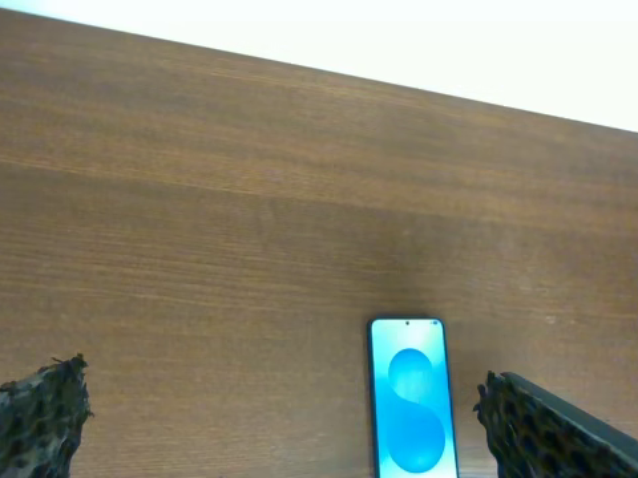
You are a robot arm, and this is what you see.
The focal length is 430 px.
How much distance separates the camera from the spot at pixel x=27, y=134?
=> 345 mm from the camera.
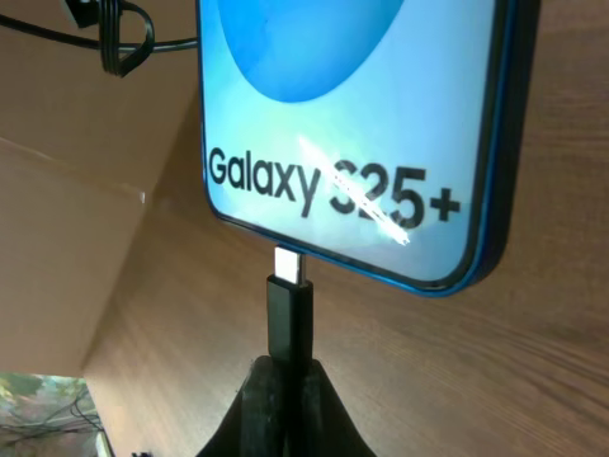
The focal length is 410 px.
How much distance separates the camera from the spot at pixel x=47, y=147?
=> 718 mm from the camera.
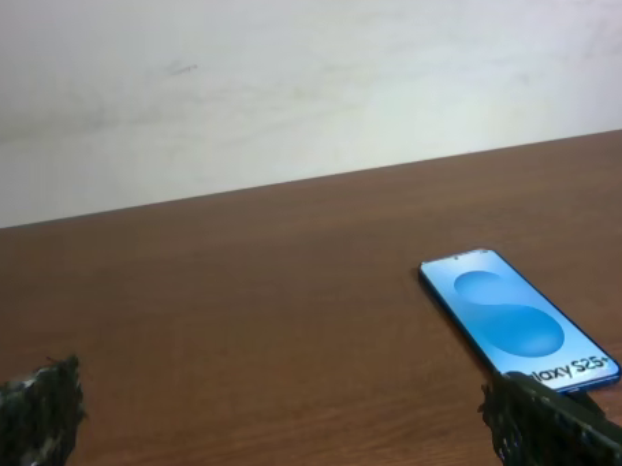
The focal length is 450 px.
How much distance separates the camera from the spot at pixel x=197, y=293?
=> 422 mm from the camera.
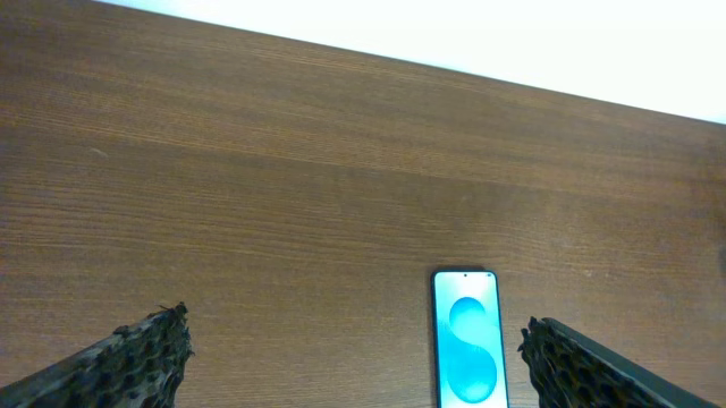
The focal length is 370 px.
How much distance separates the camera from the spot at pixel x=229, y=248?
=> 350 mm from the camera.
